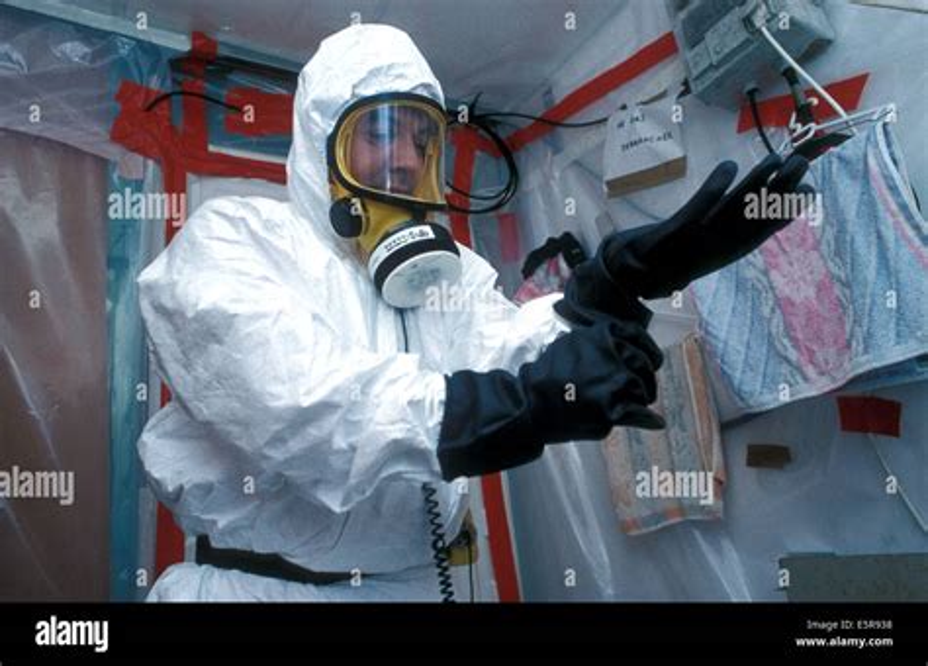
Q1. How about the folded cloth near (670, 451), does it exceed 0.3ft across? True or false?
A1. True.

Q2. is the paper label on wall near (643, 147) over 0.8ft wide
True or false?
A2. False.

Q3. Does a 1.1ft opening suffice to grasp the worker in white hazmat suit near (357, 355) across its width? True or false?
A3. False.

